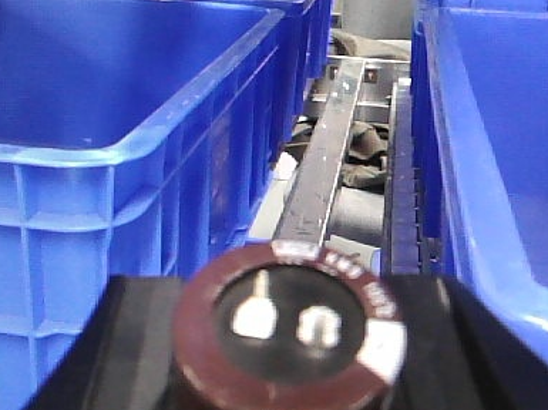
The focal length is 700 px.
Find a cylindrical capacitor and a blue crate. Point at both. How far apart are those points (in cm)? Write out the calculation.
Cylindrical capacitor: at (291, 336), depth ≈ 8.5 cm
Blue crate: at (0, 214), depth ≈ 27.1 cm
Gap in the image plane ≈ 10.9 cm
Depth gap = 27.1 - 8.5 = 18.6 cm
Straight-line distance = √(gap in the image plane² + depth gap²) = √(10.9² + 18.6²) = 21.6 cm
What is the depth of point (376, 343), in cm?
8.3
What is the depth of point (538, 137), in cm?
60.2
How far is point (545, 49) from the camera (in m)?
0.580
